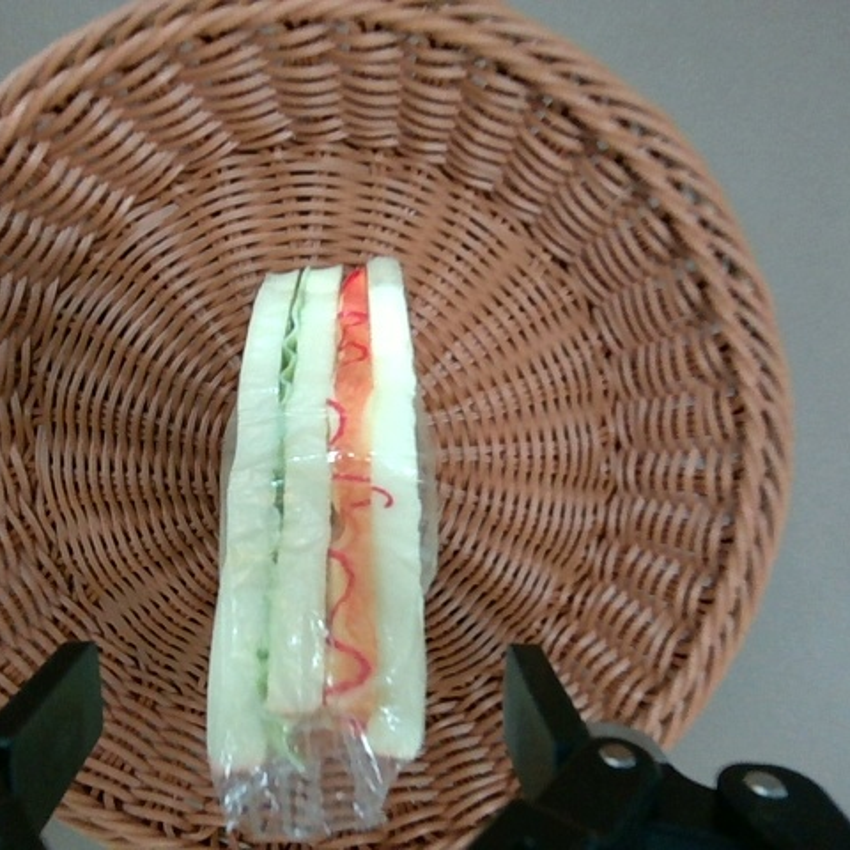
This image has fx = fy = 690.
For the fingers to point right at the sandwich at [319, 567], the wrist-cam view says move up.
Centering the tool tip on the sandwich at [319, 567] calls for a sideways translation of three millimetres to the right.
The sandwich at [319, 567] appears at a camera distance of one hundred sixty millimetres.
